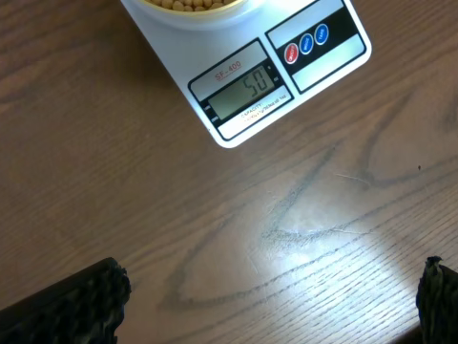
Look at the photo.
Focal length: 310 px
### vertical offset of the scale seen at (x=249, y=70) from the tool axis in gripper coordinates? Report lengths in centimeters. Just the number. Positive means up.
3.7

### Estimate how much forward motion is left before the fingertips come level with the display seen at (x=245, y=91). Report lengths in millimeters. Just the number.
180

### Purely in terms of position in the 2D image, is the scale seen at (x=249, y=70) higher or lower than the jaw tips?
higher

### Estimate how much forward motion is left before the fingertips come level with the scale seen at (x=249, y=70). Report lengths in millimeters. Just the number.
185

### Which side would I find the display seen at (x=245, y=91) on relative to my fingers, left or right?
left

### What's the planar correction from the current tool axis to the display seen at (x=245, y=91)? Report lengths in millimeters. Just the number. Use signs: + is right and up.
-24, 21

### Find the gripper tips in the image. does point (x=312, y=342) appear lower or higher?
lower

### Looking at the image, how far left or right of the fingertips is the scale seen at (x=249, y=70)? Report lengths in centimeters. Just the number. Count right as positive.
-2.1

